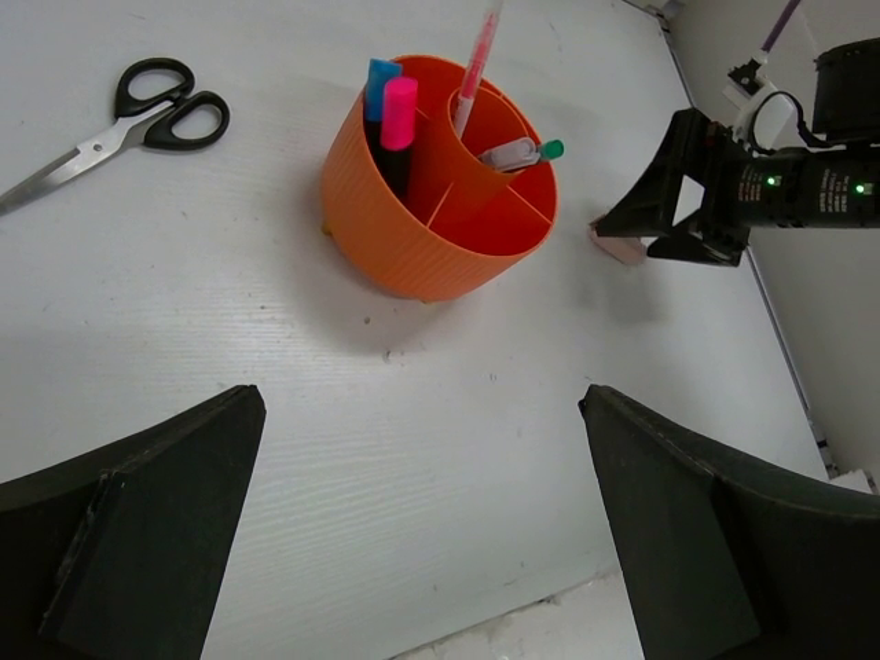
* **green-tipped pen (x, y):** (x=530, y=153)
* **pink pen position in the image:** (x=480, y=57)
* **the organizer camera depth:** 12.8 inches
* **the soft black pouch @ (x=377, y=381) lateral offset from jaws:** Not in this picture
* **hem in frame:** False
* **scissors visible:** True
